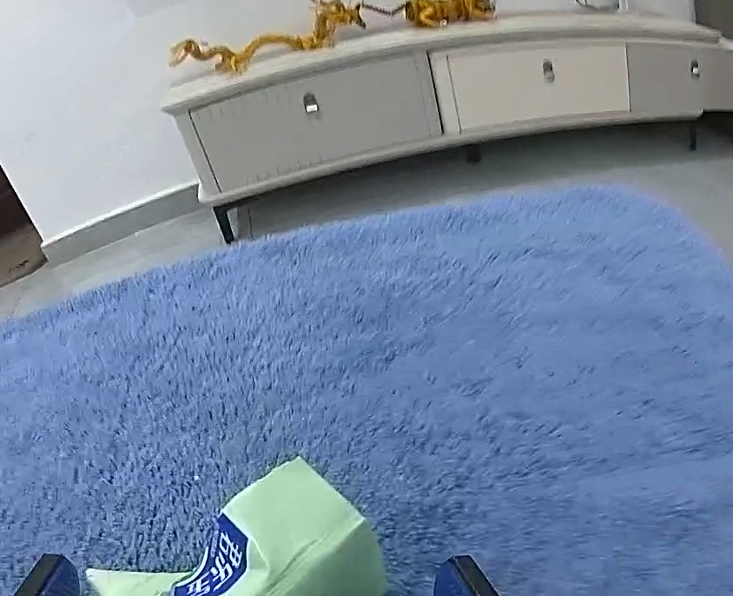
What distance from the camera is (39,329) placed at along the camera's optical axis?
0.272 meters

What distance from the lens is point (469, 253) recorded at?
242mm

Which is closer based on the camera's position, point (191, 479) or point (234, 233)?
point (191, 479)

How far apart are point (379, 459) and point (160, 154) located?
1513 mm

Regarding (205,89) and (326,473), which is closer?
(326,473)

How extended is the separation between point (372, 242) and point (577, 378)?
125 mm

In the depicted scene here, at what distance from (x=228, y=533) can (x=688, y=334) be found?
180 mm

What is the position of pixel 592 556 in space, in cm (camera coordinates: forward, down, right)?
(12.2, 6.3, 6.4)

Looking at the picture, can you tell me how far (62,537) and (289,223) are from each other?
1.272 m

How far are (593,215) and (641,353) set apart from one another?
0.099 metres

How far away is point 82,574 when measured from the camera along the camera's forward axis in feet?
0.454

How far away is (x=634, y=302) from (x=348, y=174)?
4.755 ft

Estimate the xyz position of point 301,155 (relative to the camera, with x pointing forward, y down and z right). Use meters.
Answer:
(1.295, -0.359, -0.146)

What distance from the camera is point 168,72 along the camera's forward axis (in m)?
1.339

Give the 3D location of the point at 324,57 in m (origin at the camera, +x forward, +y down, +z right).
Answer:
(1.200, -0.585, -0.073)

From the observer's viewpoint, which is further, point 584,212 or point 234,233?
point 234,233

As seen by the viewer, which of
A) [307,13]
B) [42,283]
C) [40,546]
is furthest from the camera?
[42,283]

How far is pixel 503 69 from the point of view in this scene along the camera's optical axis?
1274 mm

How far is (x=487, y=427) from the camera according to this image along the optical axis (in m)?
0.163

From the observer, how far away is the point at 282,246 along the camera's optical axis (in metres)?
0.278

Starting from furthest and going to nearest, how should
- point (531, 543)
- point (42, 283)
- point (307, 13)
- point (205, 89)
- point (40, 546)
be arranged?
point (42, 283)
point (307, 13)
point (205, 89)
point (40, 546)
point (531, 543)

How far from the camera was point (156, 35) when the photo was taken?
1.274 m

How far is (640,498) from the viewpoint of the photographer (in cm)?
13.3
